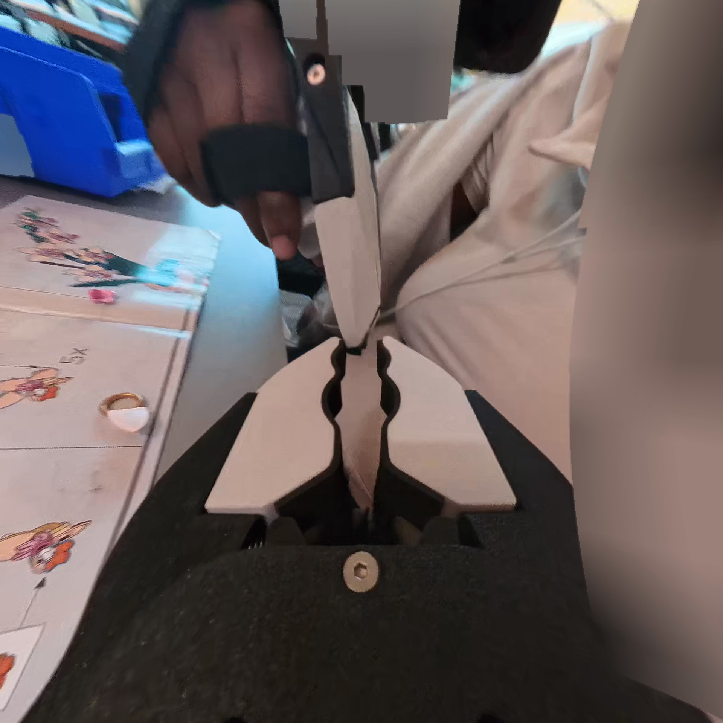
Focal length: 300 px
1. Please report the distance between the lens and the printed instruction sheet seen at (78,352). Use inches.
7.3
2. i need the depth for the blue bin seen at (66,129)
Use inches.
11.2
3. As seen in the photo, which lies farther from the camera: the grey table seen at (234,313) or point (24,632)?
grey table seen at (234,313)
4. Point (552,122) is how far from the camera (inches)?
8.7
5. Quick one: point (411,270) nearer the lens than point (483,329)?
No.
6. Verify: point (49,327) has smaller depth from the camera than point (307,256).
No.
